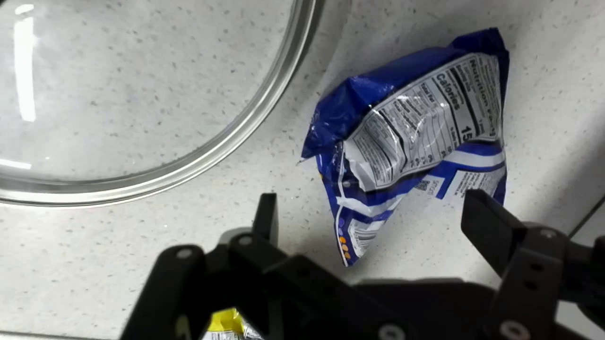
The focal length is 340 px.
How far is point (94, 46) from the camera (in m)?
0.182
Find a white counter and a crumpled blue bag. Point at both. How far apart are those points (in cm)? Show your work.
White counter: pixel (118, 246), depth ≈ 24.4 cm
Crumpled blue bag: pixel (416, 127), depth ≈ 19.5 cm
Gap in the image plane ≈ 21.0 cm
Depth gap = 24.4 − 19.5 = 4.9 cm
Total distance = √(gap in the image plane² + depth gap²) = √(21.0² + 4.9²) = 21.6 cm
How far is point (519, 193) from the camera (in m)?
0.299
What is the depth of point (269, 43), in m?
0.199
